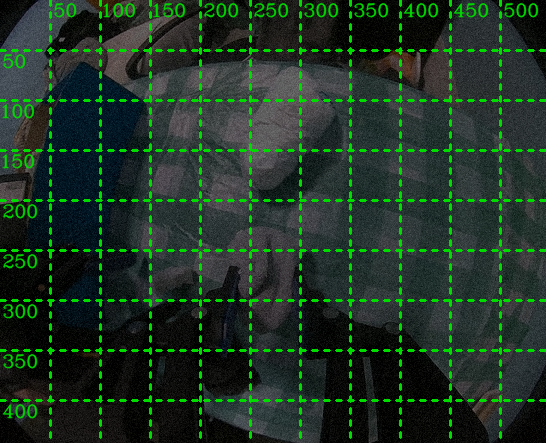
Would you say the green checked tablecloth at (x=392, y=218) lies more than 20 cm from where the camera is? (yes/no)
no
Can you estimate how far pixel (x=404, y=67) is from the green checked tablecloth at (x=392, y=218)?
67.9 cm
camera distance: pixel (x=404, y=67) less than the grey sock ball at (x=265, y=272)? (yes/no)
no
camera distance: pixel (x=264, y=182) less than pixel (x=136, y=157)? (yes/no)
yes
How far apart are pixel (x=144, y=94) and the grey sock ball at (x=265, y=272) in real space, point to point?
26.9 cm
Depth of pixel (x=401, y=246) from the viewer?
13.5 cm
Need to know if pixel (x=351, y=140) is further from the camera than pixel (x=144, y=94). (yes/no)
no
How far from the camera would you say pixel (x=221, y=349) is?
6.5 cm
